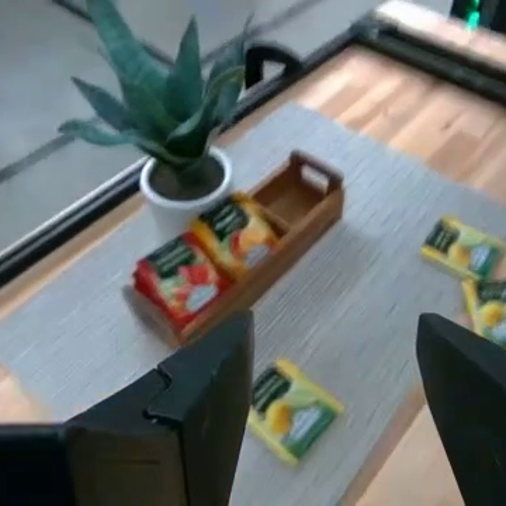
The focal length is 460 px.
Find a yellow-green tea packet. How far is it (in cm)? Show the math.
Location: (294, 409)
Opposite edges: (261, 439), (311, 381)
Apparent span = sqrt((311 - 261)**2 + (439 - 381)**2) = 77 px
Physical span ~ 6.6 cm
Depth = focal length * physical span / apparent span = 460 * 6.6 / 77 = 39.4 cm
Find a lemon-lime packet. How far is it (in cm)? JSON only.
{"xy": [498, 301], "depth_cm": 46.6}
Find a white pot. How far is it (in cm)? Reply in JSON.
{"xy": [176, 212], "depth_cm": 45.4}
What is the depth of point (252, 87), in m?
0.737
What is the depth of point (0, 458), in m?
0.034
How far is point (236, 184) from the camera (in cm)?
57.1
